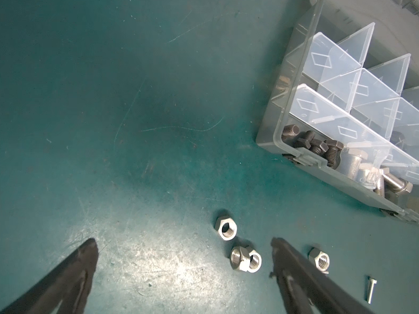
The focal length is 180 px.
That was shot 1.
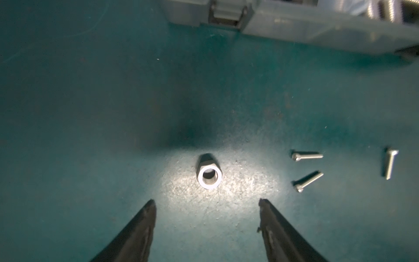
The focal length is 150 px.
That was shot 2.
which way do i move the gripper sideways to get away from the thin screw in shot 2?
left

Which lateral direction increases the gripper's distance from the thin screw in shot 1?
left

